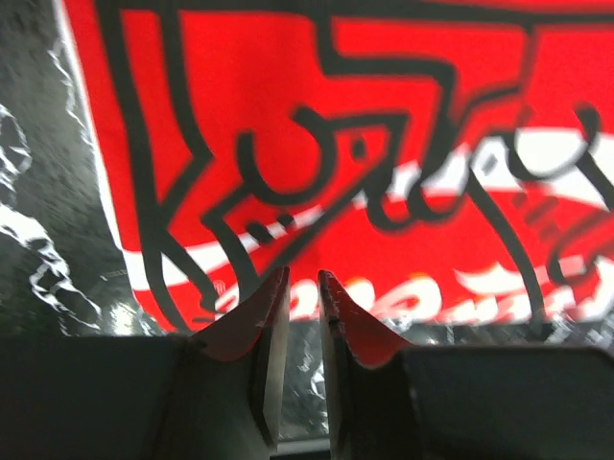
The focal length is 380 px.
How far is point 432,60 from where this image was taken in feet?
0.459

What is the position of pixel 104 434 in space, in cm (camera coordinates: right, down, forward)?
(-1.6, 1.6, 2.9)

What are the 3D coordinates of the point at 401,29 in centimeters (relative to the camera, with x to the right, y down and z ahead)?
(3.3, -7.3, 13.3)

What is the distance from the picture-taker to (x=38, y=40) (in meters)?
0.133

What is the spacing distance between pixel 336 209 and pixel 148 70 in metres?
0.088

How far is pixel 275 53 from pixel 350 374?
111mm

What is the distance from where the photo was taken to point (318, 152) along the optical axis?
14.9cm

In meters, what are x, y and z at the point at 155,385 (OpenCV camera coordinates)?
(-0.014, 0.014, 0.033)

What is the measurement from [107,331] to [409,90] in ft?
0.632

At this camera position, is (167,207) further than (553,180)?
No

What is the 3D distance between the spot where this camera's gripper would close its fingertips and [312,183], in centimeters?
4.0

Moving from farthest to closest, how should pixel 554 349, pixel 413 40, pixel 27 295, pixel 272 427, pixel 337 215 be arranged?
pixel 27 295
pixel 337 215
pixel 413 40
pixel 272 427
pixel 554 349

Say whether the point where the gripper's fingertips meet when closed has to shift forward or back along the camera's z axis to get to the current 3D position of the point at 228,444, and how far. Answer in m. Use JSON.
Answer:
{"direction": "back", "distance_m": 0.088}

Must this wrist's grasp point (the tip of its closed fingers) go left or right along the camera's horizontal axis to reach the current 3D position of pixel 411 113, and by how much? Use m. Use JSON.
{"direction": "right", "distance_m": 0.042}

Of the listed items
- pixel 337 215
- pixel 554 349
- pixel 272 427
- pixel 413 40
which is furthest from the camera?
pixel 337 215

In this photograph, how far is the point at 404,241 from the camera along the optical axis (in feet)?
0.558

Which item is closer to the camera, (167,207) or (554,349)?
(554,349)

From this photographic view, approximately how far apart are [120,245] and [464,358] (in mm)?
169

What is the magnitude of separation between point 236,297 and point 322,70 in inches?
4.17

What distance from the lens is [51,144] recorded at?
0.150 meters

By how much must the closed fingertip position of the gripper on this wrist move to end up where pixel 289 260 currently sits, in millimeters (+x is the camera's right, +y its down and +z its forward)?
(-7, -7, 19)

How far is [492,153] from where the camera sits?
0.162 metres

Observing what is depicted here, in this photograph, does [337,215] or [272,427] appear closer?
[272,427]

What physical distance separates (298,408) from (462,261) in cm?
16.9

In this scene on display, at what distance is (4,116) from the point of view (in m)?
0.142

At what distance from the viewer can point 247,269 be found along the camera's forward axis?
168 mm

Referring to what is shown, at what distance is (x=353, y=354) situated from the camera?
0.072 m
